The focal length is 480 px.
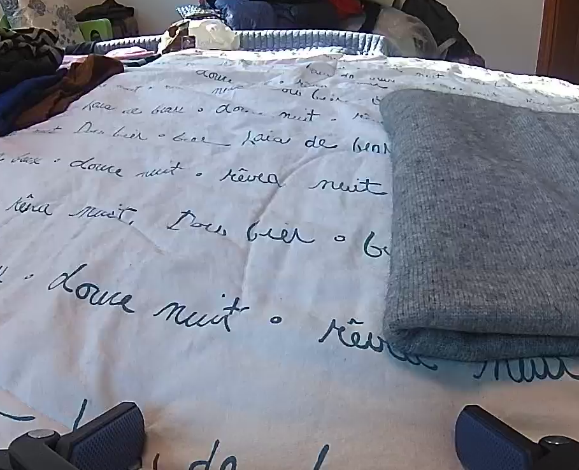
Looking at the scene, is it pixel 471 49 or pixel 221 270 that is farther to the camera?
pixel 471 49

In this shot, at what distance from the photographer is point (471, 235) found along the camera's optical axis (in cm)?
18.4

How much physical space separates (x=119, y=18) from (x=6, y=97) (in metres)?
2.424

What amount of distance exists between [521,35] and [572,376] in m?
2.590

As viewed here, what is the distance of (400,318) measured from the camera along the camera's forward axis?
0.156 m

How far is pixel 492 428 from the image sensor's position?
11.0 centimetres

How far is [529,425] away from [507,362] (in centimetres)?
2.9

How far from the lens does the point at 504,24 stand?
2.169m

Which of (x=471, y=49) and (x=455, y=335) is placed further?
(x=471, y=49)

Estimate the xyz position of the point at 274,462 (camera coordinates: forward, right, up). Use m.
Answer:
(0.124, -0.004, -0.064)

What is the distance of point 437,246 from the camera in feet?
0.584

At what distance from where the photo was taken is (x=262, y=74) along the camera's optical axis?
0.561 m

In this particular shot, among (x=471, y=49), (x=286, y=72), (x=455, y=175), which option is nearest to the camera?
(x=455, y=175)

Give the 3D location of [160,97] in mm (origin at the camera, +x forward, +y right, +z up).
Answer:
(478, -136, 148)

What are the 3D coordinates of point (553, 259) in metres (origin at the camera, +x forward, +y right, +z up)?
(0.170, 0.106, -0.007)

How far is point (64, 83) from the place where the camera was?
51.1 centimetres

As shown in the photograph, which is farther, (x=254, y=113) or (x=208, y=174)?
(x=254, y=113)

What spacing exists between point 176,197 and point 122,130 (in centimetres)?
16.0

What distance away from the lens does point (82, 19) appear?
2.378 meters

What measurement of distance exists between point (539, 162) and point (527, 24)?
247.0 cm

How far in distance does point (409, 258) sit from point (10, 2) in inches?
94.98

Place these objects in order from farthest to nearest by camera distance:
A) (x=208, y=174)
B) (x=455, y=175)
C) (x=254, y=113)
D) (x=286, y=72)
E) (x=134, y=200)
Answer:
(x=286, y=72), (x=254, y=113), (x=208, y=174), (x=134, y=200), (x=455, y=175)

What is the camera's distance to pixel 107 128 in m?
0.405
